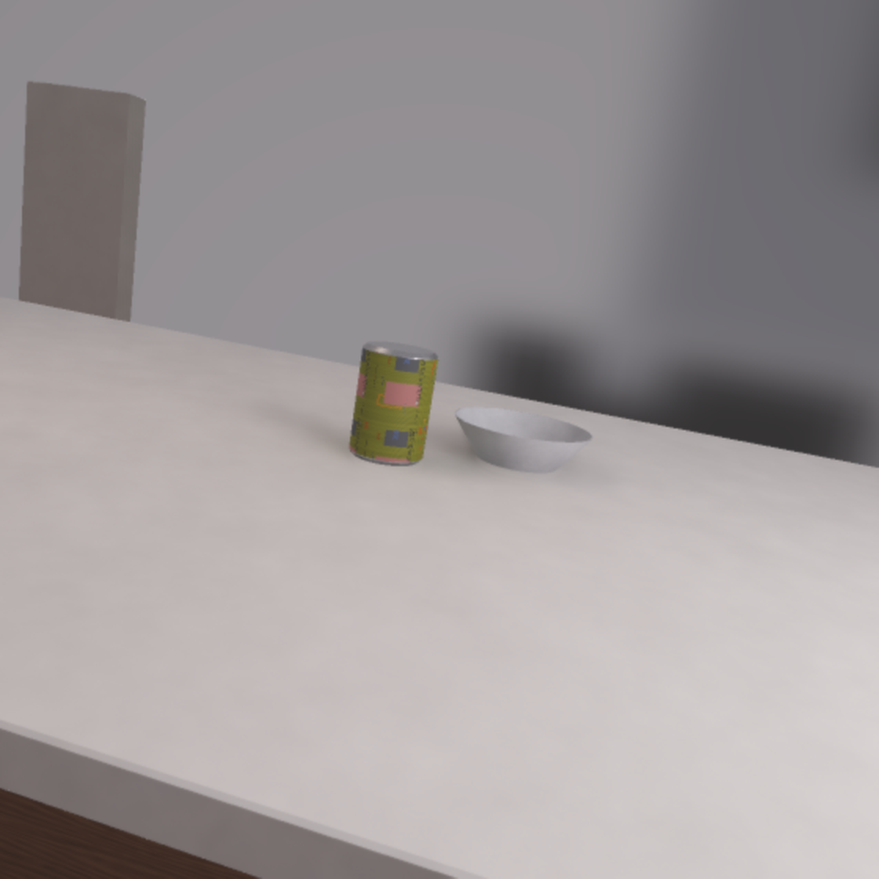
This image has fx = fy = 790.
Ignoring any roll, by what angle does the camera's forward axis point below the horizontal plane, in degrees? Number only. 13
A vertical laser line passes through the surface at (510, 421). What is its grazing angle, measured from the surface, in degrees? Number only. 36
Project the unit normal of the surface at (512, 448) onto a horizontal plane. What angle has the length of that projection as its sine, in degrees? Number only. 54
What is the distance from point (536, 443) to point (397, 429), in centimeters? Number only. 14
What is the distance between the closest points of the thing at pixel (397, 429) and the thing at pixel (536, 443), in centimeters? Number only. 4
